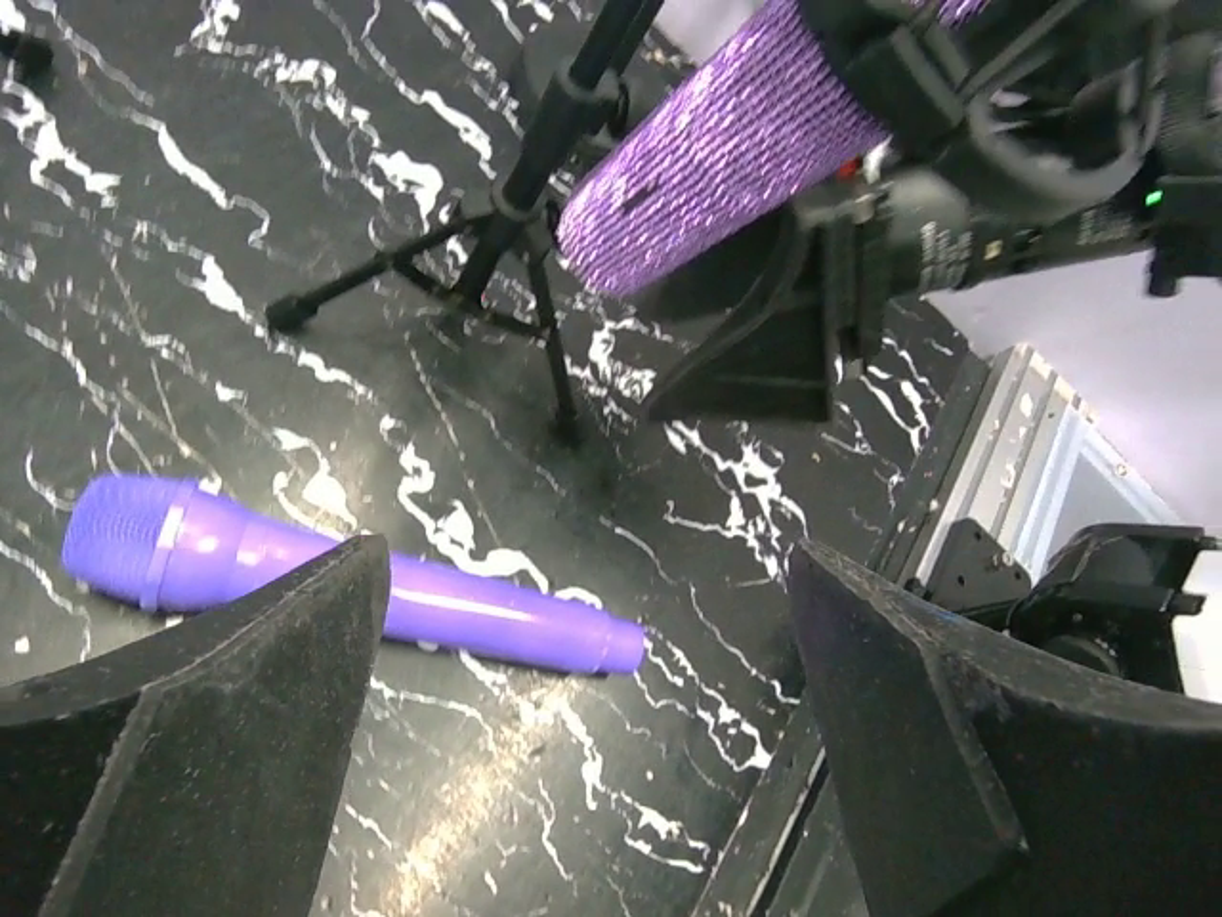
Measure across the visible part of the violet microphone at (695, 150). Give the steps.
Actual size ~ 3.8 cm
Opposite edges: (665, 103), (744, 224)
Size in the image = sqrt((744 - 665)**2 + (224 - 103)**2) = 145 px
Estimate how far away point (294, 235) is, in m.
0.370
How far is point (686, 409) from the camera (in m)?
0.320
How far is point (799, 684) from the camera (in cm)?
40.8
